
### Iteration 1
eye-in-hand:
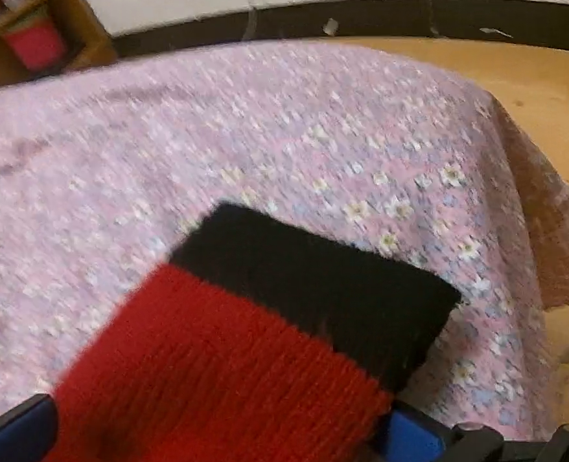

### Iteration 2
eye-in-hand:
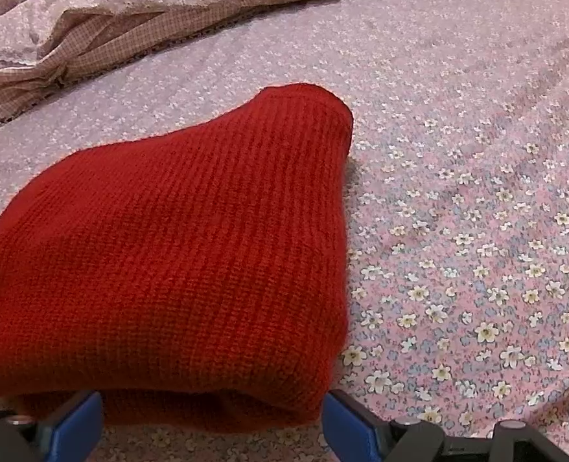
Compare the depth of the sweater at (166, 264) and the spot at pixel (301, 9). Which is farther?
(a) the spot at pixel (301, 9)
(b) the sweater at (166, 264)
(a) the spot at pixel (301, 9)
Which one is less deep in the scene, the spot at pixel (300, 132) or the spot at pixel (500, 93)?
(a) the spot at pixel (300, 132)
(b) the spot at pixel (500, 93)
(a) the spot at pixel (300, 132)
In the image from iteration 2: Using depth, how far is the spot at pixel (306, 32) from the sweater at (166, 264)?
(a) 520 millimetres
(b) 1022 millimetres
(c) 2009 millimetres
(a) 520 millimetres
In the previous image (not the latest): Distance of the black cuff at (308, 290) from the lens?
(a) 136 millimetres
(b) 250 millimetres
(a) 136 millimetres
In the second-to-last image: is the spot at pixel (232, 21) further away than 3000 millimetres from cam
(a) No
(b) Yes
(a) No
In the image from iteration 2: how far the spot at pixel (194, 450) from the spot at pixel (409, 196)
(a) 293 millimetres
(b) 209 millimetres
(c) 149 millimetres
(b) 209 millimetres
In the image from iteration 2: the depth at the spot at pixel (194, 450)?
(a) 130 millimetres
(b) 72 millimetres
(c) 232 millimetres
(c) 232 millimetres
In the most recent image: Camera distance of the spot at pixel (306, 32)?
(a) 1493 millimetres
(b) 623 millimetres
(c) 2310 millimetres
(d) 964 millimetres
(b) 623 millimetres
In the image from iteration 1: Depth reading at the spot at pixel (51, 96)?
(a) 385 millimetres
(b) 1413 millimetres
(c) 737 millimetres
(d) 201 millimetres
(a) 385 millimetres
